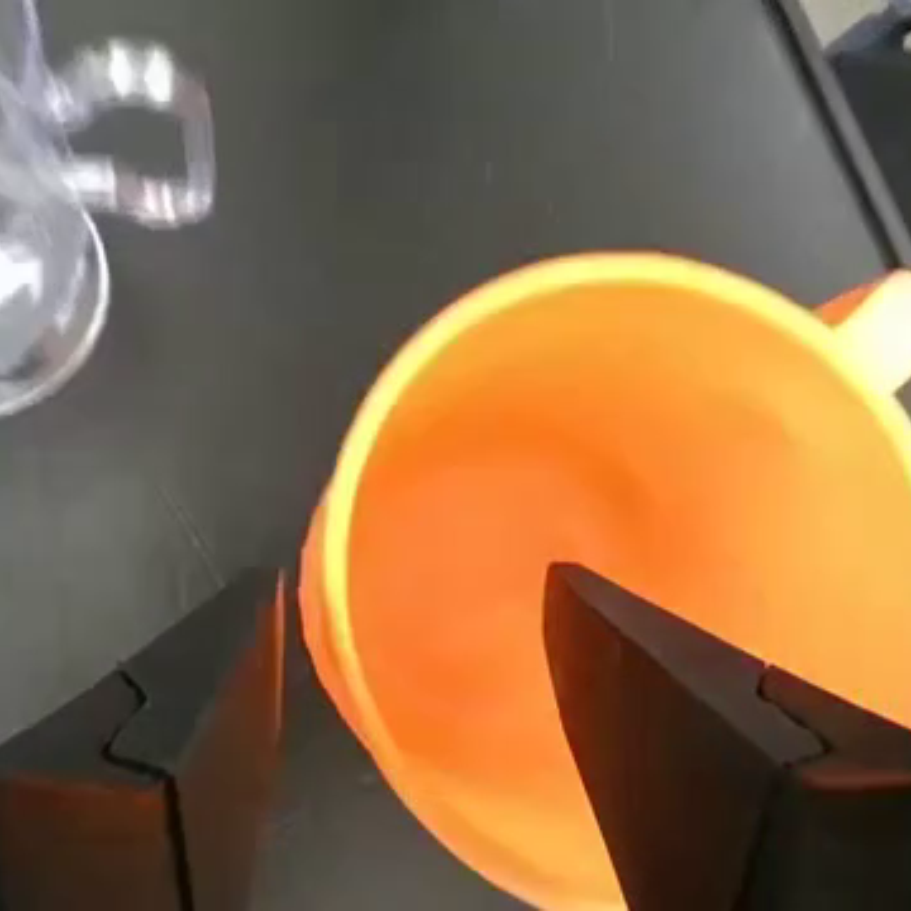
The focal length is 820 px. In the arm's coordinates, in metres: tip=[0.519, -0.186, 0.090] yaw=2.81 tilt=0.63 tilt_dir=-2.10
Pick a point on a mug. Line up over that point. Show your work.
Mug: pixel (669, 507)
Going straight down, the gripper lands at: (339, 638)
Error right in the picture ≈ 0.060 m
Error up in the picture ≈ 0.023 m
Picture right, in the arm's axes = (cos(yaw), sin(yaw)) = (cos(2.81), sin(2.81)) = (-0.946, 0.326)
Picture up, in the arm's axes = (-sin(yaw), cos(yaw)) = (-0.326, -0.946)
Move = error right × picture right + error up × picture up = 0.060 × (-0.946, 0.326) + 0.023 × (-0.326, -0.946) = (-0.064, -0.002) m
Target = tip + move = (0.519, -0.186) + (-0.064, -0.002) = (0.455, -0.188) m
Distance to move = √((-0.064)² + (-0.002)²) = 0.064 m
Already lined up (within 0.02 m)? 0.064 ≥ 0.02, so no
